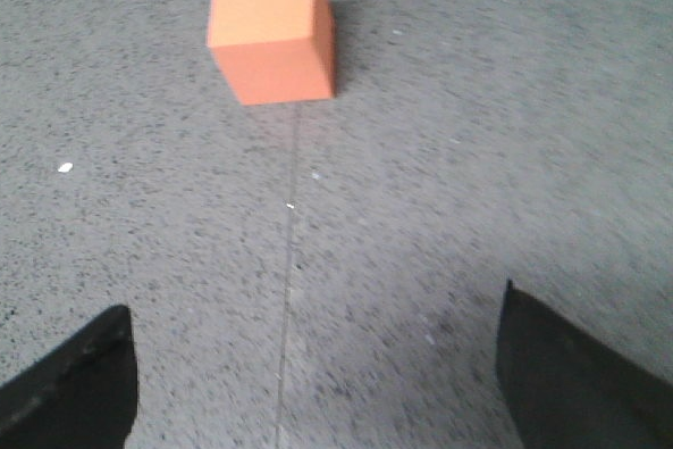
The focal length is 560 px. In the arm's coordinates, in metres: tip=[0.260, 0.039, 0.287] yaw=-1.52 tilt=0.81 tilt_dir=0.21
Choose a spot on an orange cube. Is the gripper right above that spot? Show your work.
Orange cube: at (270, 34)
Spot straight below the gripper: (383, 402)
Gap right in the image ≈ -0.043 m
Gap up in the image ≈ 0.182 m
Image right, in the arm's axes = (cos(yaw), sin(yaw)) = (cos(-1.52), sin(-1.52)) = (0.051, -0.999)
Image up, in the arm's axes = (-sin(yaw), cos(yaw)) = (0.999, 0.051)
Move = gap right × image right + gap up × image up = -0.043 × (0.051, -0.999) + 0.182 × (0.999, 0.051) = (0.180, 0.052) m
Goal = tip + move = (0.260, 0.039) + (0.180, 0.052) = (0.440, 0.091) m
Distance to move = √(0.180² + 0.052²) = 0.187 m
Lined up (within 0.02 m)? 0.187 ≥ 0.02, so no
